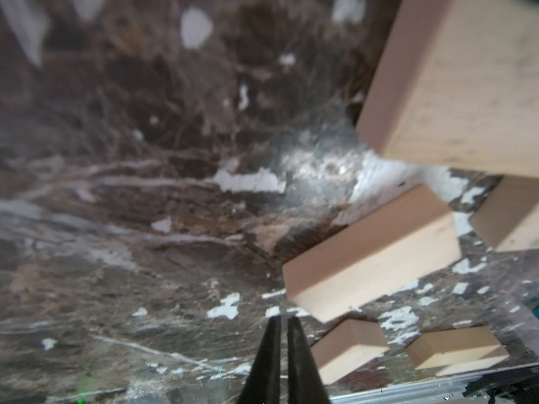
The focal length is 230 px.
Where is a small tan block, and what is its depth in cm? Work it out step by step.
Pixel: (443, 348)
Endpoints: (407, 353), (498, 340)
Apparent size = sqrt((498 - 407)^2 + (353 - 340)^2) = 92 px
True size: about 6.8 cm
Depth = focal length * true size / apparent size = 230 * 6.8 / 92 = 17.0 cm
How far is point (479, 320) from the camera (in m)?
0.171
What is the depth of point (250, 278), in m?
0.095
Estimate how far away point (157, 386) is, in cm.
15.6
